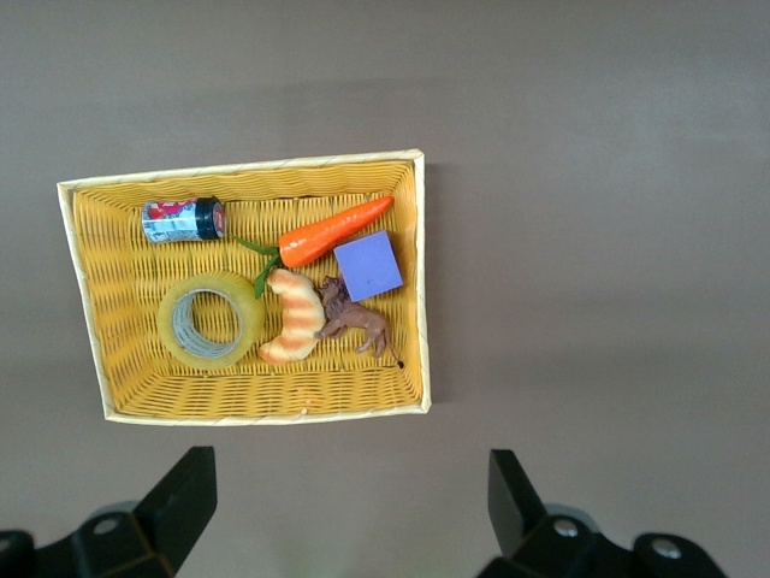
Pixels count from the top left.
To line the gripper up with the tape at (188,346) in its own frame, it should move 22 cm left and 5 cm down.
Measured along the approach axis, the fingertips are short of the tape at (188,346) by 38 cm.
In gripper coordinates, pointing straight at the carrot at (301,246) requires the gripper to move up.
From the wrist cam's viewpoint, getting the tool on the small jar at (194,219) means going up.
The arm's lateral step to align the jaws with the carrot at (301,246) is 8 cm left.
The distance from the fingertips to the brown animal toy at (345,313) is 38 cm.
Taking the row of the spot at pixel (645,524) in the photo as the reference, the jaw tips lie above it.
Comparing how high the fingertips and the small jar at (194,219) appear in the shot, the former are lower.
